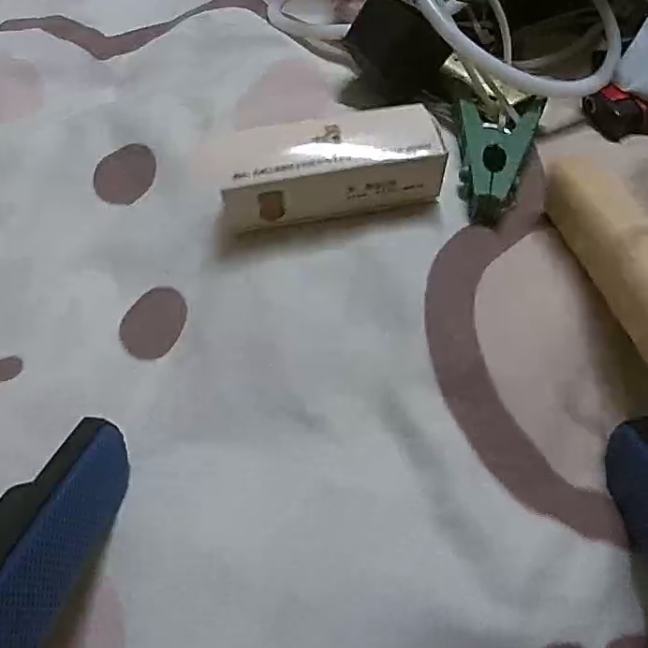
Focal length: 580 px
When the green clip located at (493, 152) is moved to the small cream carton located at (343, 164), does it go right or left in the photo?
left
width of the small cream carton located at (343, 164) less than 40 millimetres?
yes
